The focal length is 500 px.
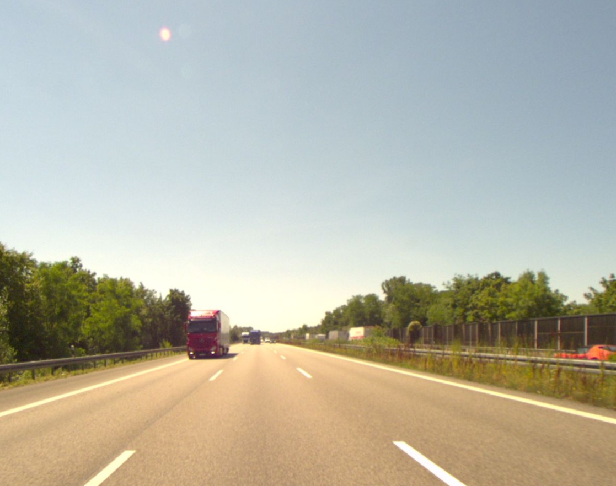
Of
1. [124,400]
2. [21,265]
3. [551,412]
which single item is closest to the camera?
[551,412]

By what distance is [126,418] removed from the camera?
984 cm

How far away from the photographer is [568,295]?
68414 millimetres

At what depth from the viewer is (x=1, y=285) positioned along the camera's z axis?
2471cm

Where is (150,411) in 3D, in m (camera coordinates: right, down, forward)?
(-3.68, 3.85, 10.77)

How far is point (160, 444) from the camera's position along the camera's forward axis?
7227 mm

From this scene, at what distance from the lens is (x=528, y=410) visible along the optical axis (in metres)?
10.5

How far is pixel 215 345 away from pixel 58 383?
797 inches

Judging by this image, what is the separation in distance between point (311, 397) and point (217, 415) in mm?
3614

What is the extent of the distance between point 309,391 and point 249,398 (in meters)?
2.21

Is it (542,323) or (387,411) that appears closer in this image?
(387,411)

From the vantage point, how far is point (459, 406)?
1112cm

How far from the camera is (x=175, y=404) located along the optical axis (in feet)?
38.6

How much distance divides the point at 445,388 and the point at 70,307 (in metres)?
25.6

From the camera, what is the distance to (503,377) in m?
15.6

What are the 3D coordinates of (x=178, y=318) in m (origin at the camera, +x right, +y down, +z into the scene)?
(-19.28, 11.00, 70.82)

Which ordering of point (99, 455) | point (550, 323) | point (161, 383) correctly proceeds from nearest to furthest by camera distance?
1. point (99, 455)
2. point (161, 383)
3. point (550, 323)

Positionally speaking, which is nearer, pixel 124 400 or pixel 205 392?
pixel 124 400

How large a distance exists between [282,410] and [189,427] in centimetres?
257

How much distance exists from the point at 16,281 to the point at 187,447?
23327 mm

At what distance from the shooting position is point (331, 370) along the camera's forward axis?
2329 cm

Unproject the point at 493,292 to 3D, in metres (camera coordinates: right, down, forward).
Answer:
(24.11, 7.05, 69.86)

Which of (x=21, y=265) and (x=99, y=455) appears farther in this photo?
(x=21, y=265)
